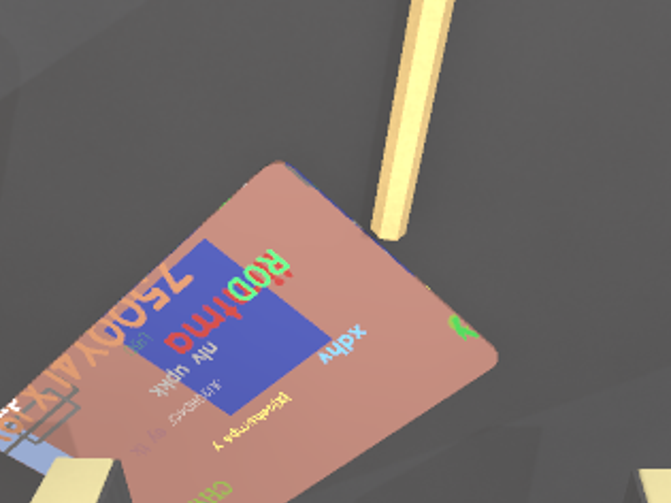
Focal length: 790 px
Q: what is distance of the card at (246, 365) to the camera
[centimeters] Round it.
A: ~14 centimeters
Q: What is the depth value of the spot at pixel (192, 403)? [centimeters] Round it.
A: ~15 centimeters
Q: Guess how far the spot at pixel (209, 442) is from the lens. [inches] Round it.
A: ~6 inches
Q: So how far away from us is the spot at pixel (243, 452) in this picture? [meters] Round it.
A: ~0.15 meters
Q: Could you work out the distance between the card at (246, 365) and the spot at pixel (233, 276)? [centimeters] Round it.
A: ~2 centimeters
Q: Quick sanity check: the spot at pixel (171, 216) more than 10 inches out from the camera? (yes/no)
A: no
